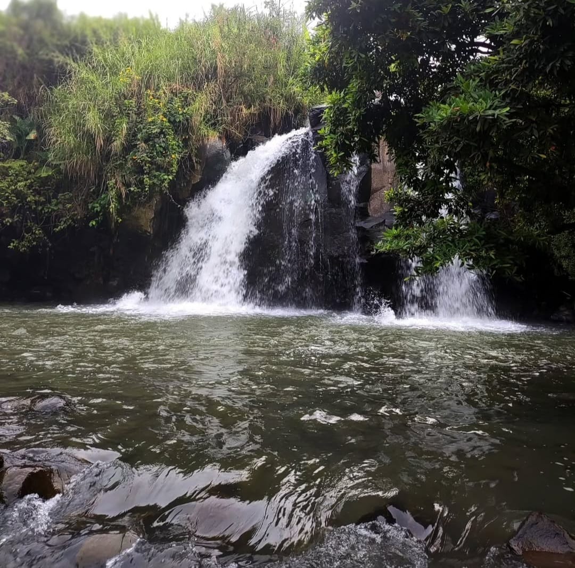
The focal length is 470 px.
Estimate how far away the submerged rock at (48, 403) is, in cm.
411.3
